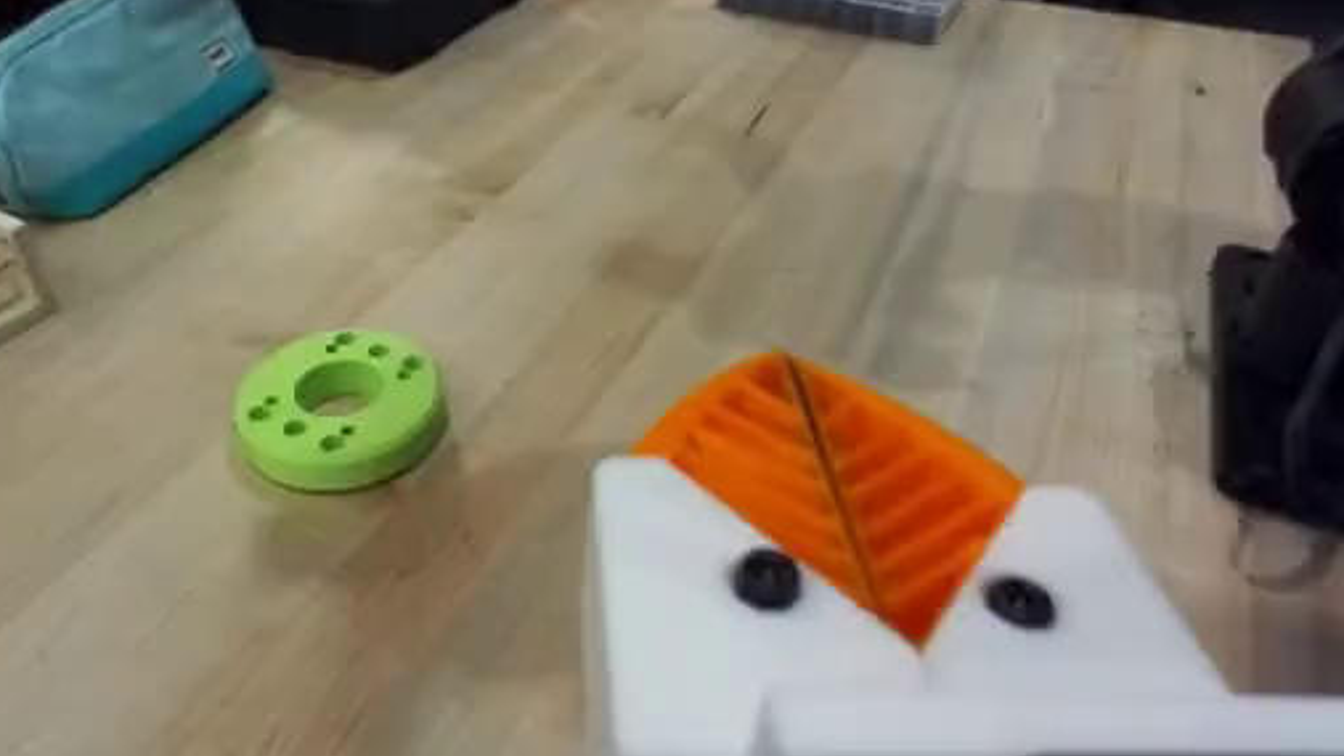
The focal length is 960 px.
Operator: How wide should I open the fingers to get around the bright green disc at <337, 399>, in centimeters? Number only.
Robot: 8.7
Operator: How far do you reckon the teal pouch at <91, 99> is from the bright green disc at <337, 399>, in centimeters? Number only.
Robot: 28.0
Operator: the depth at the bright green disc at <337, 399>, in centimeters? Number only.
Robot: 43.6
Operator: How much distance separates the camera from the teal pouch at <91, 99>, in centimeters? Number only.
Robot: 57.1
